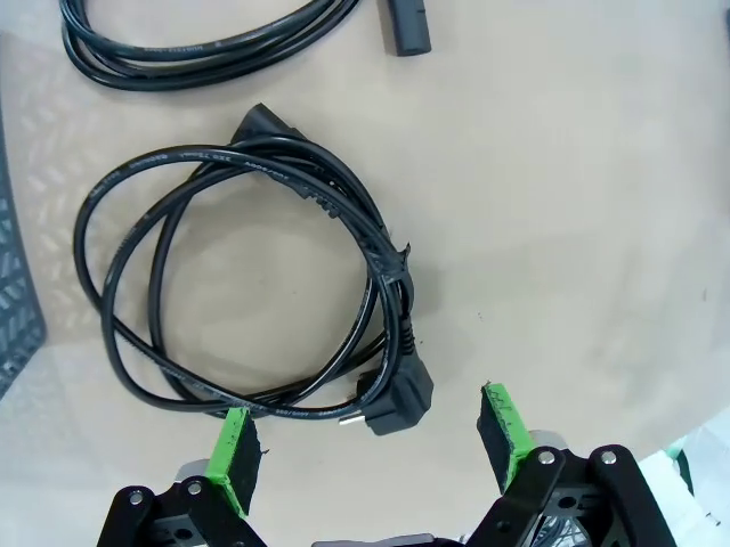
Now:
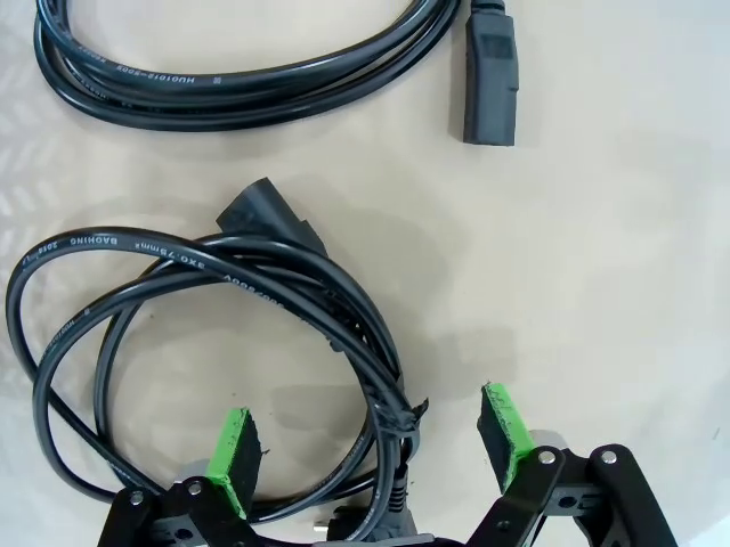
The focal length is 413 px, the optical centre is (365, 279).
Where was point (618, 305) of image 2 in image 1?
[559, 164]
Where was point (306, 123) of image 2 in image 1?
[282, 65]
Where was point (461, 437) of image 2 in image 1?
[452, 292]
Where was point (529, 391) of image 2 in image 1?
[500, 244]
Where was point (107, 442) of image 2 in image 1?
[162, 353]
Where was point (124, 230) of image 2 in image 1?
[171, 149]
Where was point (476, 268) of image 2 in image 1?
[428, 146]
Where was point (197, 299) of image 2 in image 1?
[224, 207]
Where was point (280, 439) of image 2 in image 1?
[306, 314]
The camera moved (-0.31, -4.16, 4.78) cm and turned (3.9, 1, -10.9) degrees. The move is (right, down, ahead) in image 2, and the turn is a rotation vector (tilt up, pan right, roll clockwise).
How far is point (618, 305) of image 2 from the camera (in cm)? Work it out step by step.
In image 1: (559, 164)
Lens distortion: too large to triangulate
Depth by eye: about 16.9 cm
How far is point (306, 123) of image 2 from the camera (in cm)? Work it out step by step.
In image 1: (282, 65)
Lens distortion: too large to triangulate
Depth by eye: about 13.0 cm
